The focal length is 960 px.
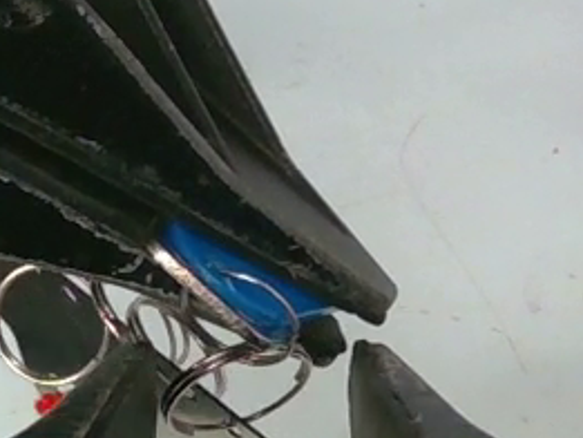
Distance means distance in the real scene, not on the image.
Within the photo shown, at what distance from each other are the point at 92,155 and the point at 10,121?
1.1cm

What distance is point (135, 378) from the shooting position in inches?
4.80

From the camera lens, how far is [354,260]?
0.472 feet

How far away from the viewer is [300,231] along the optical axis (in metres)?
0.135

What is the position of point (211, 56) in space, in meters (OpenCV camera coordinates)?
(-0.013, -0.026, 0.156)

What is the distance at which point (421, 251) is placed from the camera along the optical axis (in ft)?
1.590

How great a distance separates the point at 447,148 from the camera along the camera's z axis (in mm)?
527

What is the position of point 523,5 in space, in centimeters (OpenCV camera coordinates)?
(14.1, -13.0, 59.9)

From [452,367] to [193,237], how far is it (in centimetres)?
33.5

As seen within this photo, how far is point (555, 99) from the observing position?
55.2 cm

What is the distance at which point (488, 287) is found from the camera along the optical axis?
18.59 inches

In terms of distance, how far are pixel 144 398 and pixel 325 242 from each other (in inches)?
1.37

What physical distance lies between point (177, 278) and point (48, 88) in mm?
33

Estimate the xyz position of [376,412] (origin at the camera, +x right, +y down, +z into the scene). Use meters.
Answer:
(0.011, 0.025, 0.122)

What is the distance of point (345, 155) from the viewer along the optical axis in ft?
1.714

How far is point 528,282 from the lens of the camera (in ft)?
1.559

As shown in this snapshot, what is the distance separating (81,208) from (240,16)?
48.3 cm

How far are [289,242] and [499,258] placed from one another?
0.365m
